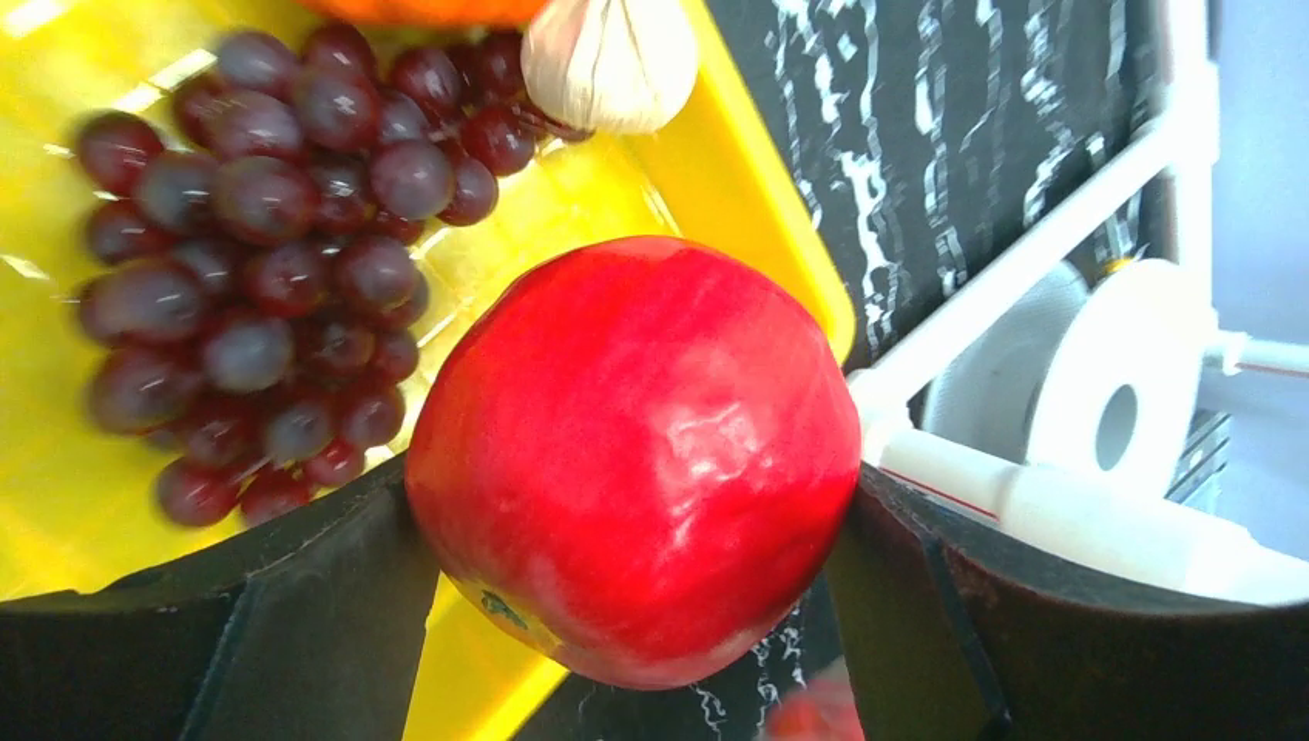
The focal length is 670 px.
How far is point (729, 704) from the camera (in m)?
0.360
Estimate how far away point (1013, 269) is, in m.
0.381
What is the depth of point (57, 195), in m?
0.176
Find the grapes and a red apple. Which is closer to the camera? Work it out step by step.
Grapes: pixel (263, 232), depth: about 15.5 cm
Red apple: pixel (633, 454), depth: about 9.1 cm
Compare the depths: 9.1 < 15.5
Closer: red apple
